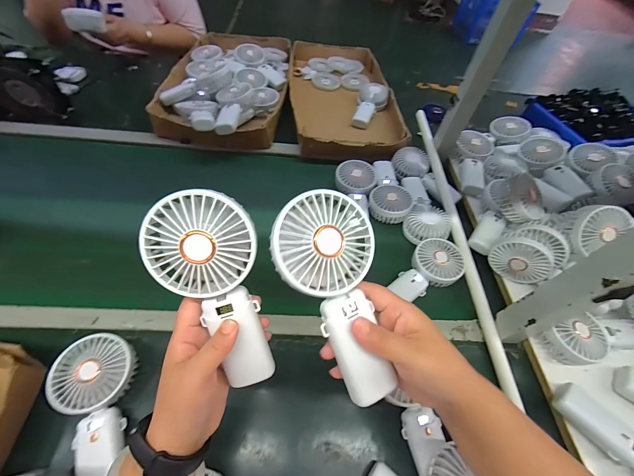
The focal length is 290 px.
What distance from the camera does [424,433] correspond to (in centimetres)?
36.0

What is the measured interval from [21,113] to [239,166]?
50.6 cm

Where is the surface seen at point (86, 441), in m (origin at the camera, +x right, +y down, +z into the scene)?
(-0.261, 0.231, 0.326)

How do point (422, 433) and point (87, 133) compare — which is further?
point (87, 133)

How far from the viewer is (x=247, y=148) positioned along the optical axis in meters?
0.694

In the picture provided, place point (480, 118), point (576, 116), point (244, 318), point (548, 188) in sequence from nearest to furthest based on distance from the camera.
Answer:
point (244, 318)
point (548, 188)
point (576, 116)
point (480, 118)

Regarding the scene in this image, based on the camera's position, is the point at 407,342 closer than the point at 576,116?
Yes

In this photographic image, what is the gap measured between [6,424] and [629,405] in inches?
31.03

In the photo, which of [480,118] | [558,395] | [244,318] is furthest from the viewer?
[480,118]

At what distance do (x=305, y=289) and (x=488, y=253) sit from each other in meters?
0.424

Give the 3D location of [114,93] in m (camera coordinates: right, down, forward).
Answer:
(-0.539, -0.385, 0.766)

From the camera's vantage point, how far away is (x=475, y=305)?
48.3 cm

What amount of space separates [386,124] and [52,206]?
82.0cm

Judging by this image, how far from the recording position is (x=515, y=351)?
45.9 centimetres

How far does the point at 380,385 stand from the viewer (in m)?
0.240

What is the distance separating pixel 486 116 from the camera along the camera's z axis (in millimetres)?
997

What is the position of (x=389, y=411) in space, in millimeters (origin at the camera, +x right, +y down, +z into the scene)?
(99, 238, 397)

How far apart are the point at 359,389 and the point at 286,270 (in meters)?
0.118

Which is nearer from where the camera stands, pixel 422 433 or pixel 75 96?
pixel 422 433

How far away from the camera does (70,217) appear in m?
0.604

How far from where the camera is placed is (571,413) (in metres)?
0.378

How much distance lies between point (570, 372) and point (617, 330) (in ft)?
0.309

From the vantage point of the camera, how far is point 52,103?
2.209ft
